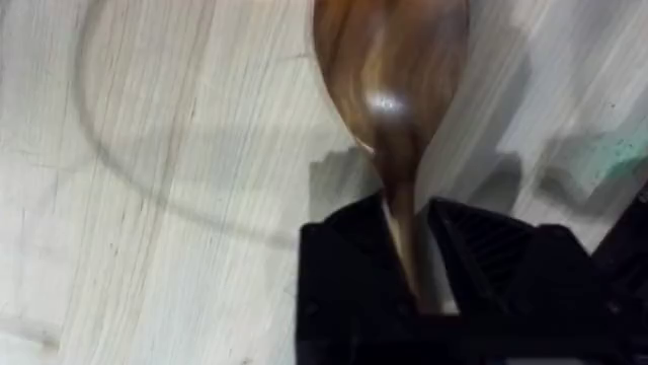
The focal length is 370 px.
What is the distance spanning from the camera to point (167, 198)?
0.674 feet

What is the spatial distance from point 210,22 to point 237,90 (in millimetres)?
33

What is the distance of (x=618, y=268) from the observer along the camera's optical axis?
0.21m

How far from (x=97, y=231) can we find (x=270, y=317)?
0.376 ft

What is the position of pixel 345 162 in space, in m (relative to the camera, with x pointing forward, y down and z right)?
(0.197, -0.013, 0.013)

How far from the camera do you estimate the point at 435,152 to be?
7.66 inches

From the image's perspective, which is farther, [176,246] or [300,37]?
[176,246]

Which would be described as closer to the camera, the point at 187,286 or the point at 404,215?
the point at 404,215

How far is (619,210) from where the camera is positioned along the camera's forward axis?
205mm

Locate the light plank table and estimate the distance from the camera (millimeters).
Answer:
[152,183], 202 millimeters

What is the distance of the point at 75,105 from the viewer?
0.618 ft

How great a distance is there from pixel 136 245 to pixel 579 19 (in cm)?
25.9

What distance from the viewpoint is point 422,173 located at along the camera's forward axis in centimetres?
19.9

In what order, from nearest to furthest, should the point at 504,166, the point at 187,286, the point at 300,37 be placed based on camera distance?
the point at 300,37, the point at 504,166, the point at 187,286

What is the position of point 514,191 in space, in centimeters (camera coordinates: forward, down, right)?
(20.2, 0.3, 10.6)

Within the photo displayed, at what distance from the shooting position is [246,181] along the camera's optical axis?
0.20 meters

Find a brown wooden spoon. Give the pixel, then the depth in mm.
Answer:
(390, 70), 174 mm

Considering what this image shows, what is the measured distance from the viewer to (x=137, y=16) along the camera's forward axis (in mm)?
173

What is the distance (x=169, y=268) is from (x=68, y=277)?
0.06m
